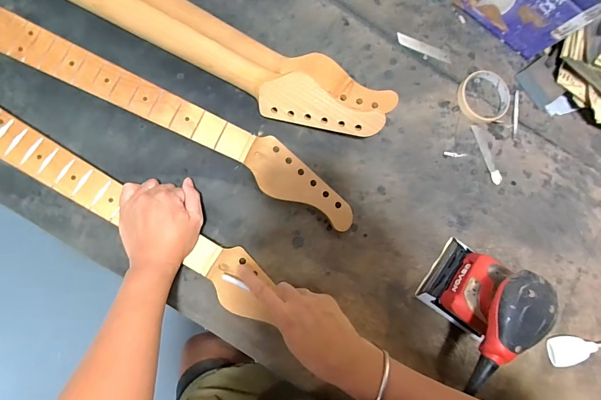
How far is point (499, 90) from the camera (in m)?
0.523
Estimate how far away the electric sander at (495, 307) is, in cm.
43.5
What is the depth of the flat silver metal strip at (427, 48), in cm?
53.5
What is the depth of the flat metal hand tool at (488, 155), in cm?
52.9
